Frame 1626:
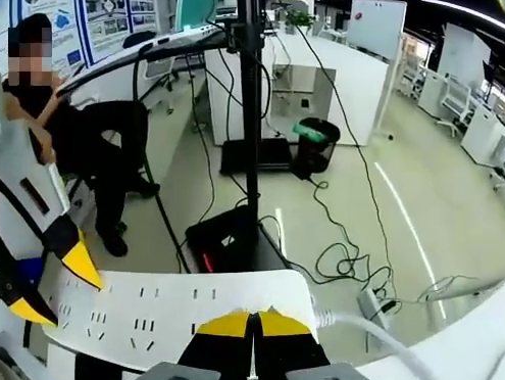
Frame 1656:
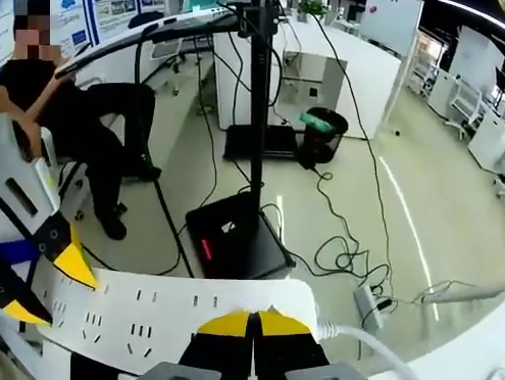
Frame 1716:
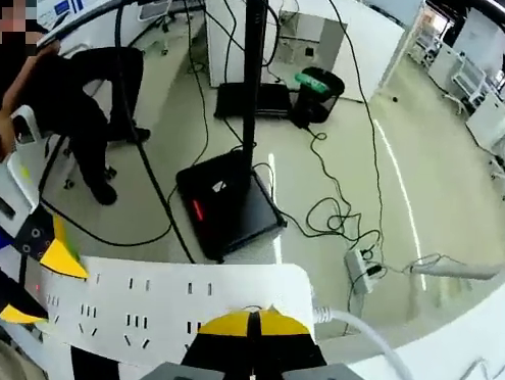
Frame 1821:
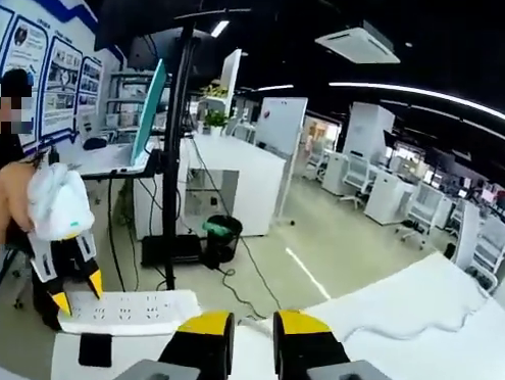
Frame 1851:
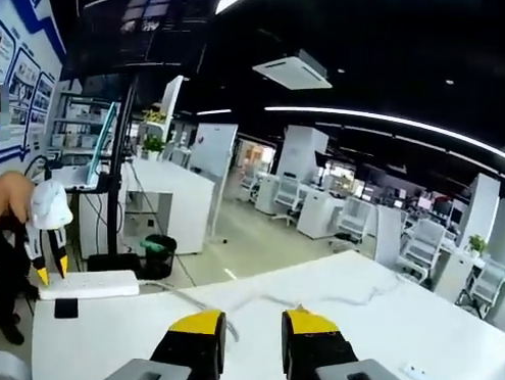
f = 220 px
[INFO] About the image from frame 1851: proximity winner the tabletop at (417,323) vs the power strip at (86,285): the power strip
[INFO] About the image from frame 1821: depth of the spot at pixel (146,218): 1.56 metres
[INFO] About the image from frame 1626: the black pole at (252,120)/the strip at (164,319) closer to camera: the strip
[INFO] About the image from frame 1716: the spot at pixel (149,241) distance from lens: 0.90 metres
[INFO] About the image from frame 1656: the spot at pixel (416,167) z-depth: 1.41 metres
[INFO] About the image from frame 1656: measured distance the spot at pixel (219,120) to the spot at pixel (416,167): 1.63 metres
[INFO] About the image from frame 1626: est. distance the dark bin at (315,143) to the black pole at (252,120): 0.81 metres
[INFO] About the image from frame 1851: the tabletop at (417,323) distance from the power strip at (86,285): 0.85 metres
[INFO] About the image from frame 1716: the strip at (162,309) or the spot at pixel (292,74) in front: the strip at (162,309)
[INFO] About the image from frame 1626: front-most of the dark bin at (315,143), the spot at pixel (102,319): the spot at pixel (102,319)
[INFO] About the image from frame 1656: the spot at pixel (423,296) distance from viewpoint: 0.74 metres
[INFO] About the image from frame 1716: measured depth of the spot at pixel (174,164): 1.10 metres
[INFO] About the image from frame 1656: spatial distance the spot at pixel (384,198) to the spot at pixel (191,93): 2.04 metres
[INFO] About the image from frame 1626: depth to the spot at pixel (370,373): 0.09 metres
